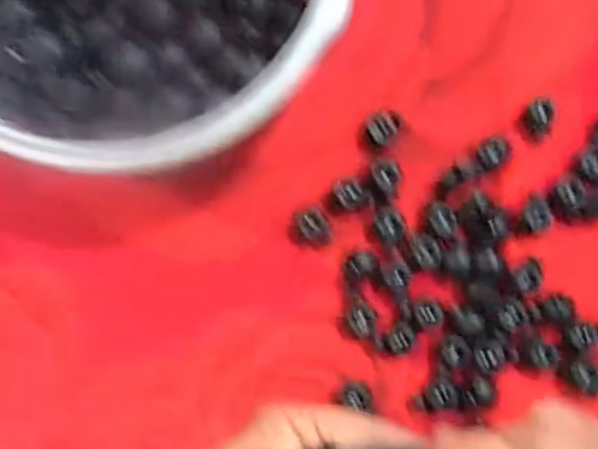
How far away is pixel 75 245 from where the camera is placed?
0.29 metres

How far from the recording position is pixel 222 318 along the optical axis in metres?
0.30

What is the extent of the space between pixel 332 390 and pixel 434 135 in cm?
12.3

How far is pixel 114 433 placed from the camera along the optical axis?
11.27 inches

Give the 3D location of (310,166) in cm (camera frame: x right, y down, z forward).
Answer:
(0.5, -2.6, 30.1)

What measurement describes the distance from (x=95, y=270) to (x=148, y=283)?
0.02 m

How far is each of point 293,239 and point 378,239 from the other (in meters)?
0.04

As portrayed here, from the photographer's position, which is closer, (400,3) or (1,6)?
(1,6)

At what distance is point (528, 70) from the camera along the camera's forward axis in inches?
12.19

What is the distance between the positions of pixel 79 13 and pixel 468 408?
0.22 metres

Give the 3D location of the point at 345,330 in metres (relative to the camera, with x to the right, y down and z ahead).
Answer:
(0.021, 0.047, 0.298)

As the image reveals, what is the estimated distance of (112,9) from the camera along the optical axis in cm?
24.8

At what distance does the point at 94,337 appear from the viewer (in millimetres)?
291

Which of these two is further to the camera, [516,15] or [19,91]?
[516,15]

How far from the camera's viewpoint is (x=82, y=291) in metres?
0.29

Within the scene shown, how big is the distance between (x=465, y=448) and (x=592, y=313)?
11.2 cm

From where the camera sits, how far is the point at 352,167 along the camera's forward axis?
302 millimetres

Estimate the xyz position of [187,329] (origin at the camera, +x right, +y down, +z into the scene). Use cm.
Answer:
(-4.9, 4.6, 29.6)

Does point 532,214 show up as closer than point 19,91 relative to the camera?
No

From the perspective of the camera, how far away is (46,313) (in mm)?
291

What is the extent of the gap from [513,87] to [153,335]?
0.646 feet
